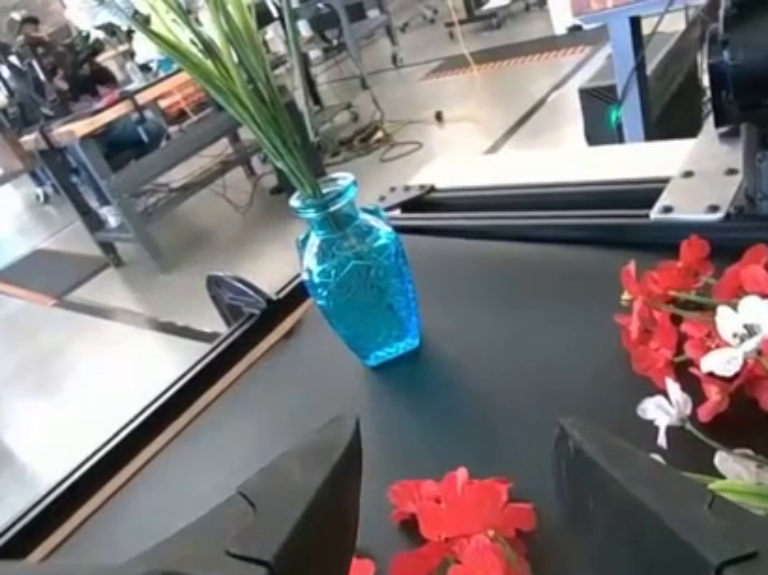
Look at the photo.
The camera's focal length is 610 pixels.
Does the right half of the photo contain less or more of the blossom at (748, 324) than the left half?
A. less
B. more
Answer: B
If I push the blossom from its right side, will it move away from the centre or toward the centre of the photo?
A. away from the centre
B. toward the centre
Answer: B
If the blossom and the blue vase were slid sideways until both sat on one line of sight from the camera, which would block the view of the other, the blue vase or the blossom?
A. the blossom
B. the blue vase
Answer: A
